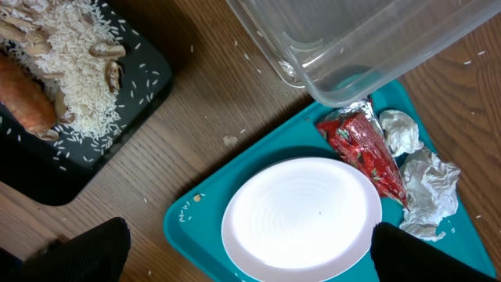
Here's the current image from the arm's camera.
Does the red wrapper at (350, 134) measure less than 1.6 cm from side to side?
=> no
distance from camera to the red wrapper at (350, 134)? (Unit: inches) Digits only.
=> 9.6
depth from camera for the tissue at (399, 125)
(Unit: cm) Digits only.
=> 24.8
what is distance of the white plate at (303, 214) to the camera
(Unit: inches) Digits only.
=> 12.0
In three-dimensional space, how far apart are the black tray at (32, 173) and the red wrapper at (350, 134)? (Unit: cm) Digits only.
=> 31.4
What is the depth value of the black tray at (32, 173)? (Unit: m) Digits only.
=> 0.249
